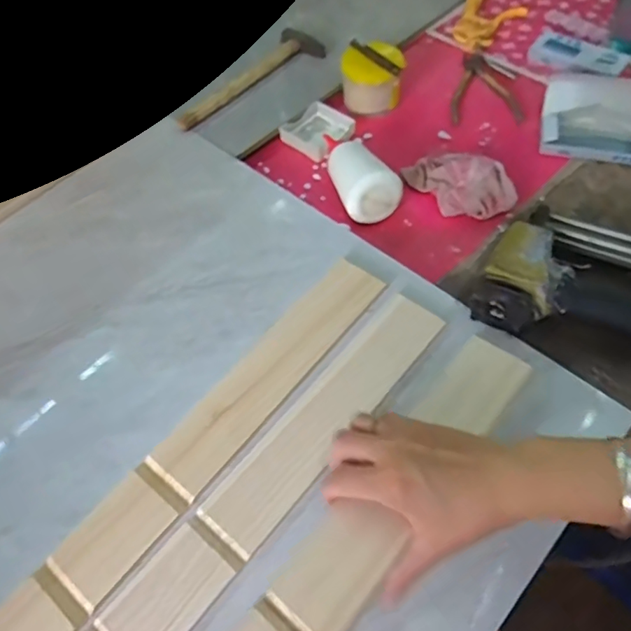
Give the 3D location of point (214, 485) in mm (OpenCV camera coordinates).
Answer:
(-82, 138, 430)

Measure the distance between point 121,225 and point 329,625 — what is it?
1.489 ft

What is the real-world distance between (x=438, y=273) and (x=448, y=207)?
0.283 feet

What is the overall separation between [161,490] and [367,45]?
1.951 ft

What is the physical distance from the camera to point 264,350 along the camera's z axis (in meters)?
0.50

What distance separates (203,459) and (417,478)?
7.26 inches

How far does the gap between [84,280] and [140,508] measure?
0.850 feet

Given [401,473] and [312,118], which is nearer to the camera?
[401,473]

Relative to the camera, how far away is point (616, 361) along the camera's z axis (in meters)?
0.48

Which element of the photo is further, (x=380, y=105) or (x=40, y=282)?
(x=380, y=105)

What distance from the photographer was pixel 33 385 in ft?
1.65

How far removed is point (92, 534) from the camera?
1.362ft

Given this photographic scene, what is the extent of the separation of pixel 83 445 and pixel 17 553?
0.306ft

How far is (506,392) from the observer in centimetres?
42.4

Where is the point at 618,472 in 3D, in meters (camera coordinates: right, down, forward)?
(0.182, 0.094, 0.320)

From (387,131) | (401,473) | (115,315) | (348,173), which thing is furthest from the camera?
(387,131)

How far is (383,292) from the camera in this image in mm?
529

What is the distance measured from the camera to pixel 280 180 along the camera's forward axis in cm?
66.6

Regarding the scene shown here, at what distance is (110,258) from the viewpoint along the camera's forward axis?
576mm

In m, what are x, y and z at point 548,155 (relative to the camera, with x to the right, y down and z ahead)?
(0.282, -0.193, 0.644)

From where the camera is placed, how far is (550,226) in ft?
1.79

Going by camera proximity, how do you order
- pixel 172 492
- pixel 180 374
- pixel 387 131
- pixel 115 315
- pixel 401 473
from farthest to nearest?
1. pixel 387 131
2. pixel 115 315
3. pixel 180 374
4. pixel 172 492
5. pixel 401 473

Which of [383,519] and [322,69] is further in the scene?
[322,69]
